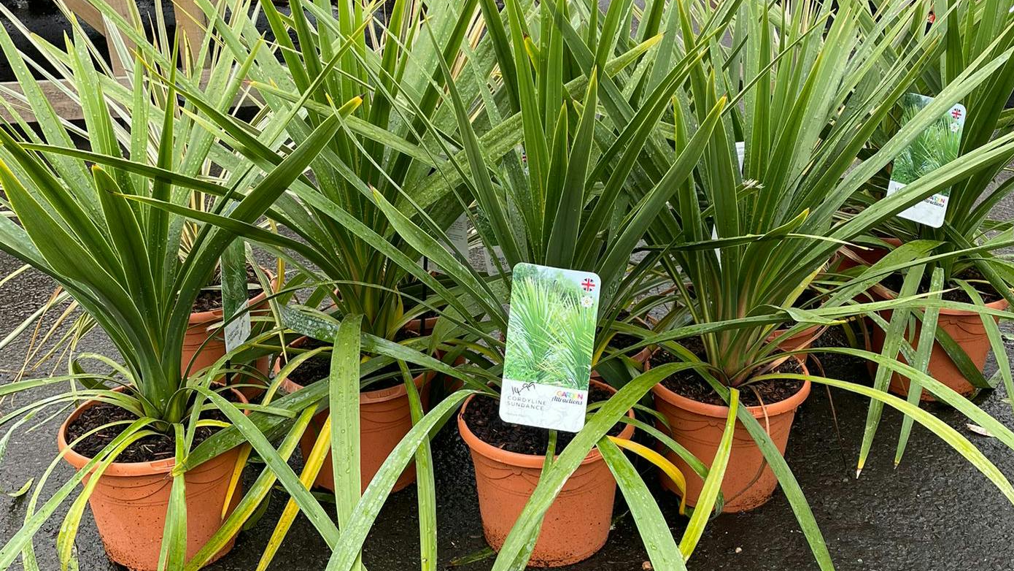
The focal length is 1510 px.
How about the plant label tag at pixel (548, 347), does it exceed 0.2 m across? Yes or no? no
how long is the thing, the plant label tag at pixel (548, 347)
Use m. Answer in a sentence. The overall length of the plant label tag at pixel (548, 347) works out to 0.16 m.
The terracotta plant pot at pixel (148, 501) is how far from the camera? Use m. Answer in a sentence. The terracotta plant pot at pixel (148, 501) sits 1.60 m from the camera.
